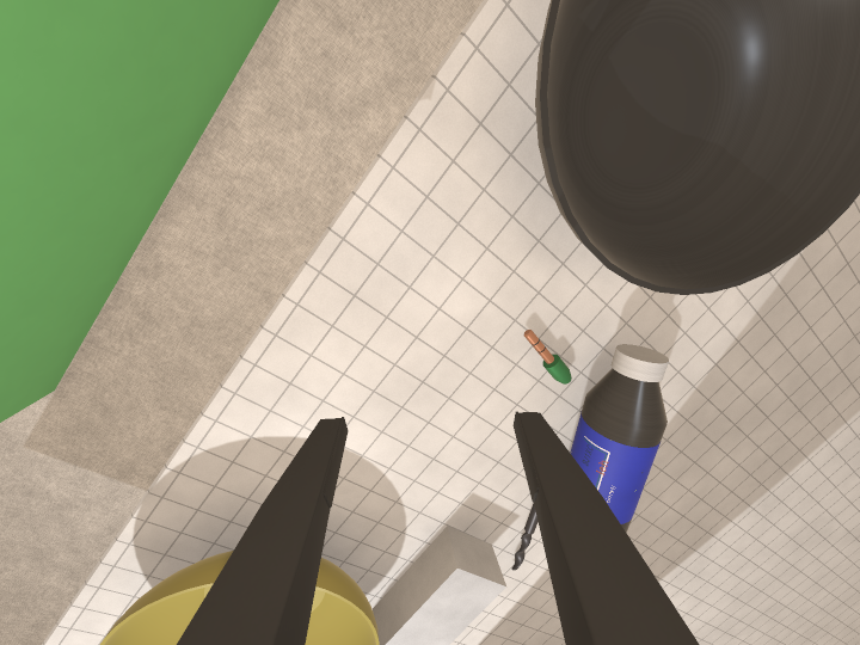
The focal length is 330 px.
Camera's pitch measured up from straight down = 22 degrees
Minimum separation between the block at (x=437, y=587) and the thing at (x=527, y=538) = 0.023m
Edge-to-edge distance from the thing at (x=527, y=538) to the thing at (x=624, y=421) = 0.011m
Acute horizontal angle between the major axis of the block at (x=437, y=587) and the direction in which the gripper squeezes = 50 degrees
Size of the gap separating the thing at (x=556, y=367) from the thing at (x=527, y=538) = 0.108m
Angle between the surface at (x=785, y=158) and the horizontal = 52 degrees
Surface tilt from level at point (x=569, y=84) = 33 degrees
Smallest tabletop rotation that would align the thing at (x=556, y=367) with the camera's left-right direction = 49 degrees
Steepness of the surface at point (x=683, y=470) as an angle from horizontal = 0 degrees
